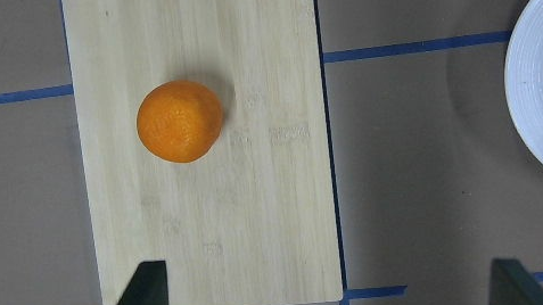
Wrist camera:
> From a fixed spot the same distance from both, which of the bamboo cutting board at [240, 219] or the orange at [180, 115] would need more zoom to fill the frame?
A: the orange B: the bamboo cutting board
A
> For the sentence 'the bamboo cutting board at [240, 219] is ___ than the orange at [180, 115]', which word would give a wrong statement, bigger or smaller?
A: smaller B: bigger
A
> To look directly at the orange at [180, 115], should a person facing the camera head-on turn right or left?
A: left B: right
B
